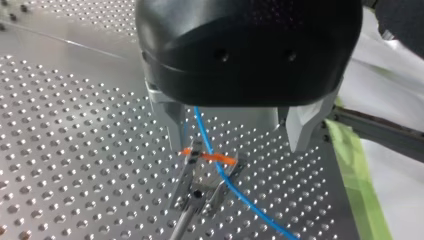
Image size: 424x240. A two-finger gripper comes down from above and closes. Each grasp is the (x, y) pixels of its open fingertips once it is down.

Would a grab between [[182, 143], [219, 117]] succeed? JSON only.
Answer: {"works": false, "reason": "slips"}

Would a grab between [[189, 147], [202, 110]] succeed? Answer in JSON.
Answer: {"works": true}

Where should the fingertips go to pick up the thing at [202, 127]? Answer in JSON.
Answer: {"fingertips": [[190, 108], [214, 152]]}

